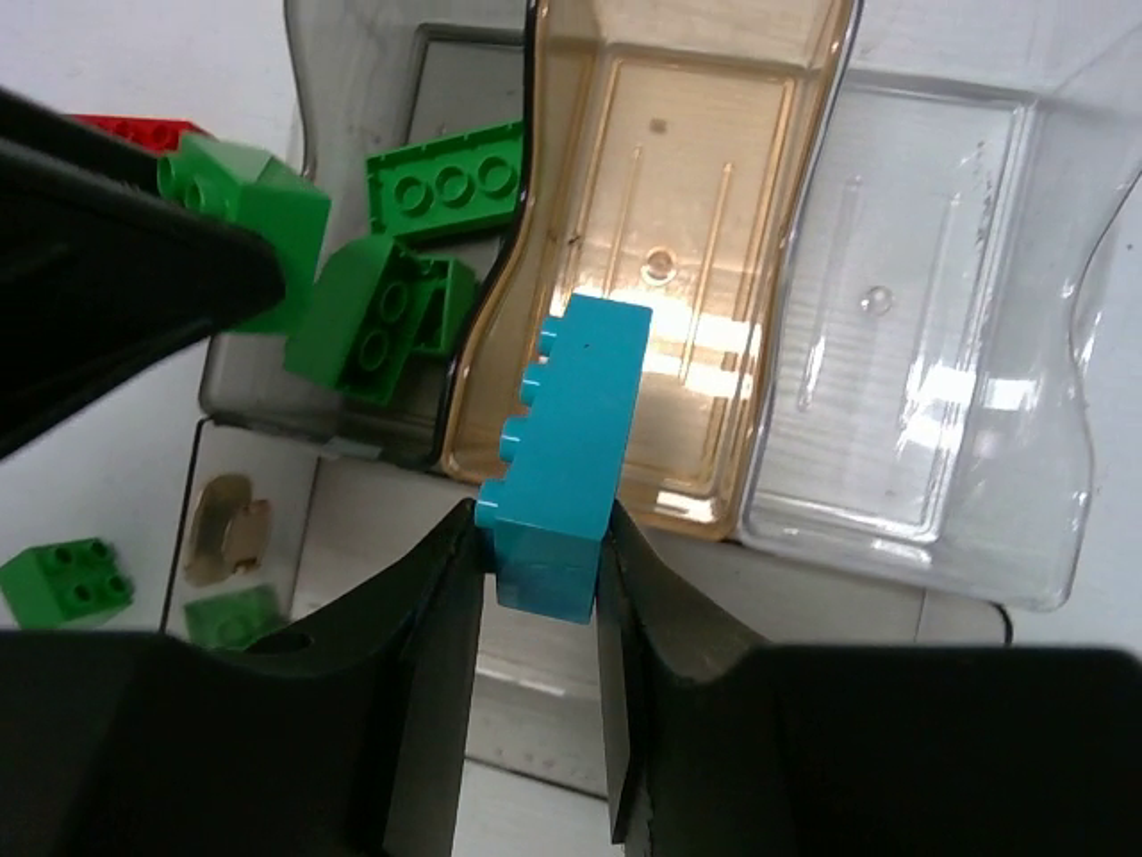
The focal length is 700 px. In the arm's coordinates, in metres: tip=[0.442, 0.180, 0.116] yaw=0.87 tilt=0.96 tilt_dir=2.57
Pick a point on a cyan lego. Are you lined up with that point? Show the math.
Cyan lego: pixel (562, 447)
Where the gripper would land if it went straight down: (542, 516)
Gap right in the picture ~ 0.009 m
Gap up in the picture ~ 0.014 m
Picture right, in the arm's axes = (cos(yaw), sin(yaw)) = (cos(0.87), sin(0.87)) = (0.645, 0.764)
Picture up, in the arm's axes = (-sin(yaw), cos(yaw)) = (-0.764, 0.645)
Move = gap right * picture right + gap up * picture up = 0.009 * (0.645, 0.764) + 0.014 * (-0.764, 0.645) = (-0.005, 0.016) m
New position = tip + move = (0.442, 0.180) + (-0.005, 0.016) = (0.437, 0.196) m
Distance to move = sqrt((-0.005)**2 + 0.016**2) = 0.017 m
Lined up (within 0.02 m)? 0.017 < 0.02, so yes
